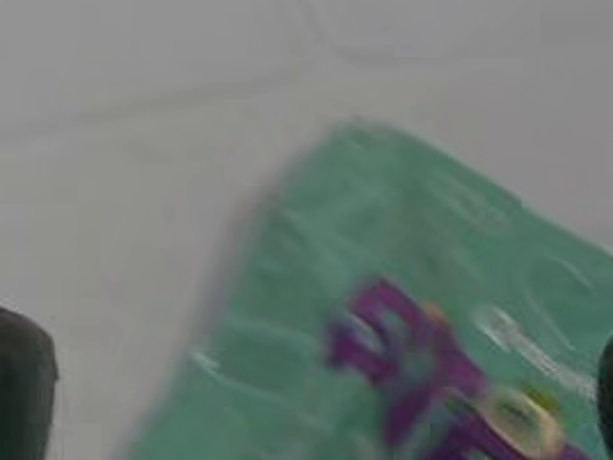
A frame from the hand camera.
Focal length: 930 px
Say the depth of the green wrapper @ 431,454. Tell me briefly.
0.117 metres, roughly.
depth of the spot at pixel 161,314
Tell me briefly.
Around 0.133 metres.
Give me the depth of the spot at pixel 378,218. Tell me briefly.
0.144 metres.
